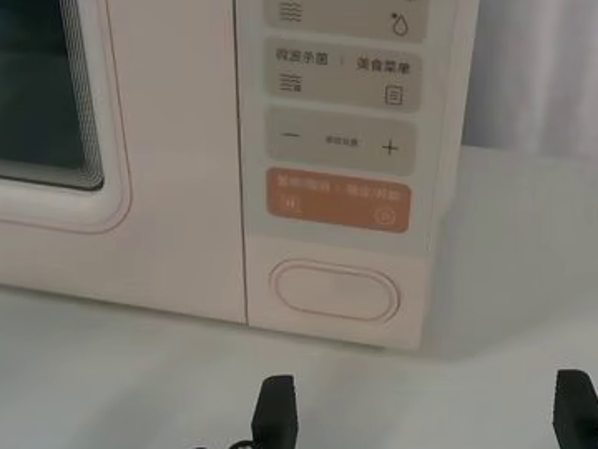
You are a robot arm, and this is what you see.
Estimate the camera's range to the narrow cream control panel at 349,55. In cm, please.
About 23.2 cm from the camera.

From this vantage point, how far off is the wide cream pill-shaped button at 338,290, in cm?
I'd estimate 28.2 cm.

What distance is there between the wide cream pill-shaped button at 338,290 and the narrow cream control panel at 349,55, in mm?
Roughly 105 mm.

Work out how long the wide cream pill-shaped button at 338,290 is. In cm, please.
I'd put the wide cream pill-shaped button at 338,290 at 5.6 cm.

